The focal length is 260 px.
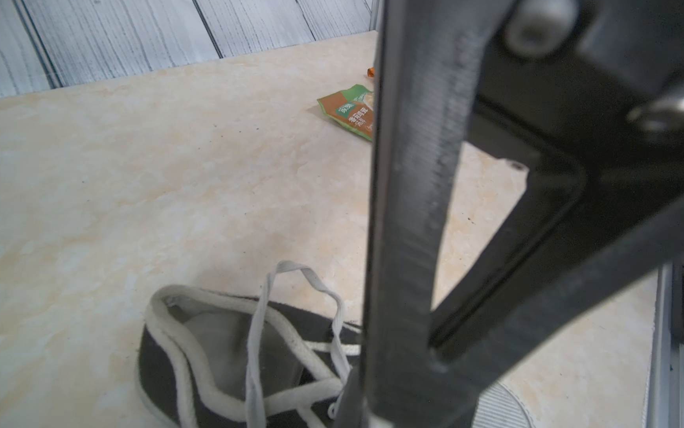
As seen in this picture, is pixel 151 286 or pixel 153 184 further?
pixel 153 184

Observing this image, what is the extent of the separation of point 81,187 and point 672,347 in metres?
0.580

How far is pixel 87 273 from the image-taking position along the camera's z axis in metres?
0.217

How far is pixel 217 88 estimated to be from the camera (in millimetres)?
414

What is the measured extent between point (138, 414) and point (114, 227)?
0.148 m

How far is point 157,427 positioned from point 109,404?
0.033 metres

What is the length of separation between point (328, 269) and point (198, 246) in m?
0.114

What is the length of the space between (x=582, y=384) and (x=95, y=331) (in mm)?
369

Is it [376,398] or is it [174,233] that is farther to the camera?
[174,233]

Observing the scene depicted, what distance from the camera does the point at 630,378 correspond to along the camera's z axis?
0.202 meters

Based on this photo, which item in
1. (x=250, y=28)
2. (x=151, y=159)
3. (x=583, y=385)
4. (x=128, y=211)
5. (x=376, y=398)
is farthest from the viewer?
(x=250, y=28)

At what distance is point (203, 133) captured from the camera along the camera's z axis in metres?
0.342

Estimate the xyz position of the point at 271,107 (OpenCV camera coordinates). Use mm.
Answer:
(-99, -142, 397)

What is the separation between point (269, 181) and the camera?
0.984ft

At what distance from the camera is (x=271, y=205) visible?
0.913ft

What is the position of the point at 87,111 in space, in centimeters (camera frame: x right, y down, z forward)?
(-29.9, -11.3, 34.4)

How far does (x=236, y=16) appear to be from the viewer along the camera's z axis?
50.9cm

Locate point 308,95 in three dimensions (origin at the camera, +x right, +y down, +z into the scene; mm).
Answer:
(-50, -176, 435)

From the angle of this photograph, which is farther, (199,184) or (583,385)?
(199,184)

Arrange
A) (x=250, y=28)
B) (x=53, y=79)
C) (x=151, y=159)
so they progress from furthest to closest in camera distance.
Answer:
(x=250, y=28) > (x=53, y=79) > (x=151, y=159)

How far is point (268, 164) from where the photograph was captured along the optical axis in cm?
31.9

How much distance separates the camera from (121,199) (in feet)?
0.868

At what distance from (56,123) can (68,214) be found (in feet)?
0.467
